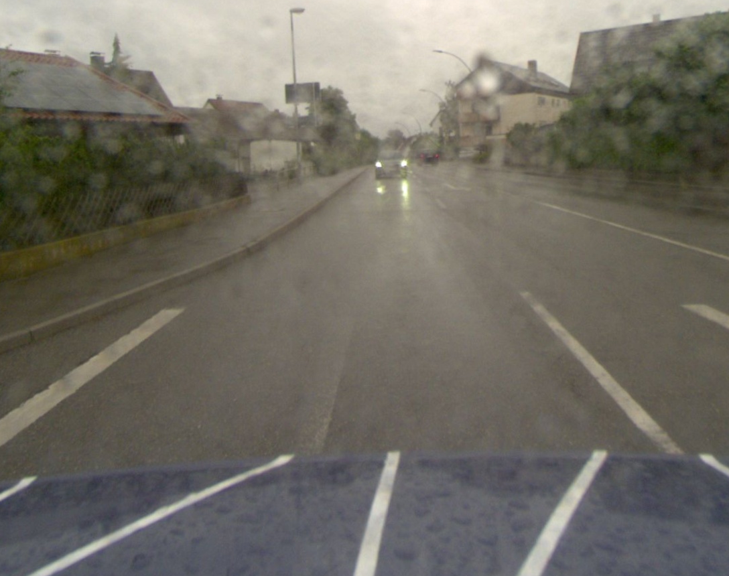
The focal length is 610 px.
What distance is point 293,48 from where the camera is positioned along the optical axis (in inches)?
1019

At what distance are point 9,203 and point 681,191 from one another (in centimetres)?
1665

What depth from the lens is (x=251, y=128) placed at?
38.7 meters

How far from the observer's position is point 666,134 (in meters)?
20.9

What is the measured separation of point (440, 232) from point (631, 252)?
3520mm

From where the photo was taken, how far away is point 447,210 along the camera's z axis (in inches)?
599

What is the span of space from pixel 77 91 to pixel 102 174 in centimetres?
999

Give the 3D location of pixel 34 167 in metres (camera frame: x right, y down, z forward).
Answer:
(-4.56, -1.69, 8.56)

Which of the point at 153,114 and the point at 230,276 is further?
the point at 153,114

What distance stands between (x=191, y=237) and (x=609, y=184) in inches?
609

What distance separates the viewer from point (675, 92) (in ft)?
63.6

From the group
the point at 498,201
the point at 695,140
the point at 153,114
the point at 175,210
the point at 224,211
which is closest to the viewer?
the point at 175,210

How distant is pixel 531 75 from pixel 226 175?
195ft

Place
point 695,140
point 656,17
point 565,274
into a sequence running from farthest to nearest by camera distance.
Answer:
point 656,17
point 695,140
point 565,274

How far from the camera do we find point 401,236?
11.2m

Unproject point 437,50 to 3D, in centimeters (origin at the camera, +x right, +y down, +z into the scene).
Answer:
(628, -2014, 4916)

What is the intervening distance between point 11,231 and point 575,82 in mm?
35753

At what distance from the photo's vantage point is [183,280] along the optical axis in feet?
26.0

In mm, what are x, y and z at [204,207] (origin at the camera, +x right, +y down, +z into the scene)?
(-3445, -1779, 13369)

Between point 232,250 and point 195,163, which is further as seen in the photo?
point 195,163

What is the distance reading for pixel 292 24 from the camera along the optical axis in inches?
1013

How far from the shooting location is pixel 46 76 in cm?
1785

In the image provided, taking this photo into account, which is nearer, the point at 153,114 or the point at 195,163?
the point at 195,163
